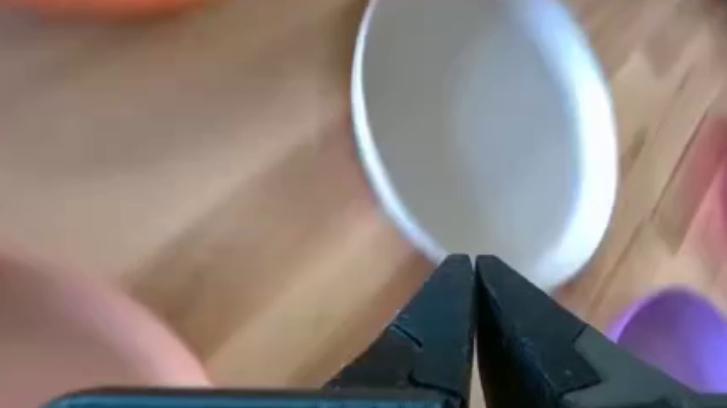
1. What's the camera's distance to pixel (114, 265) (metres)? Format: JSON
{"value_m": 0.197}
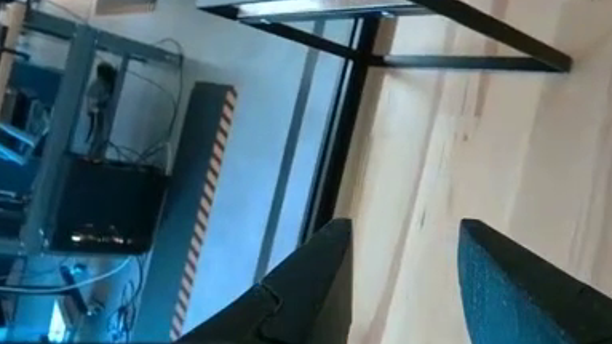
2. What's the camera's distance to pixel (111, 295) (metres)? Format: JSON
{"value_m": 3.338}
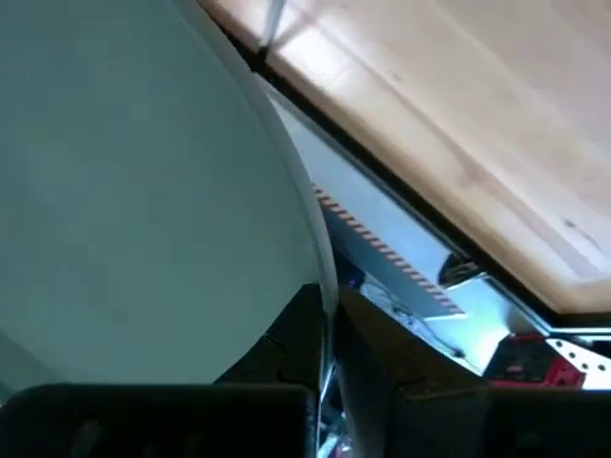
3. What's the camera's distance to pixel (477, 177) (metres)? Format: JSON
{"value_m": 0.392}
